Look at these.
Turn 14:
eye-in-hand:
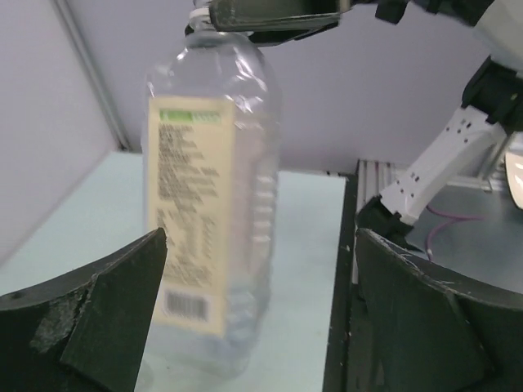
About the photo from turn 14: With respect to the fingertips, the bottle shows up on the left side of the frame.
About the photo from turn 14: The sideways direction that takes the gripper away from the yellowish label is right.
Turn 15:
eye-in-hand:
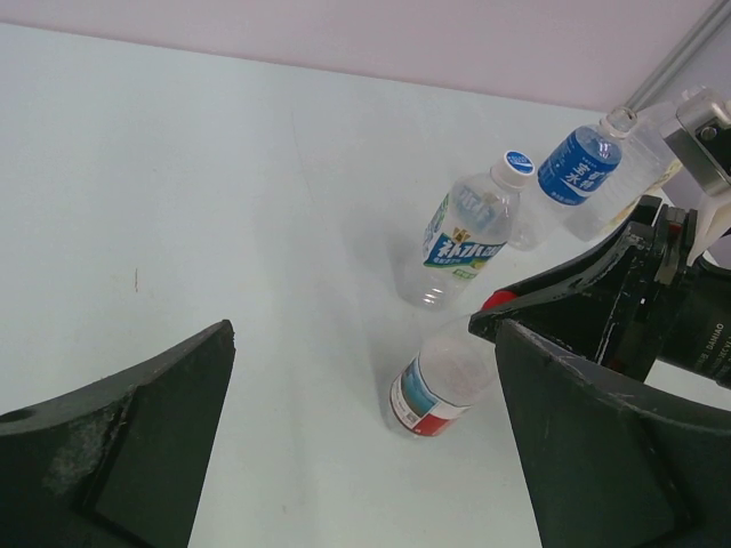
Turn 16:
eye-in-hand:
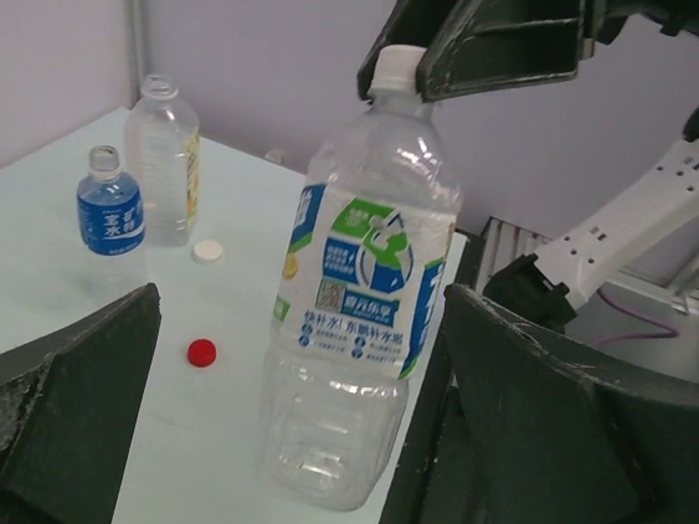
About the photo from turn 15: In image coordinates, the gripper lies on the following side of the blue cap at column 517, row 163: left.
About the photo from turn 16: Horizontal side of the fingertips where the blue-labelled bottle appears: left
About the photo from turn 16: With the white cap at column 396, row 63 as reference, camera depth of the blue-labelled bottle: farther.
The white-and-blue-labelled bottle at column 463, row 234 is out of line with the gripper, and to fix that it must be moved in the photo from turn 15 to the left.
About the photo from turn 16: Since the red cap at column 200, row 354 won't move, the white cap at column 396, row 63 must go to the left in the image to meet it.
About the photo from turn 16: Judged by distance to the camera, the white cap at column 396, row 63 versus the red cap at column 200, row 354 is closer.
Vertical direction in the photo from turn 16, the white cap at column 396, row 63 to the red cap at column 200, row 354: down.
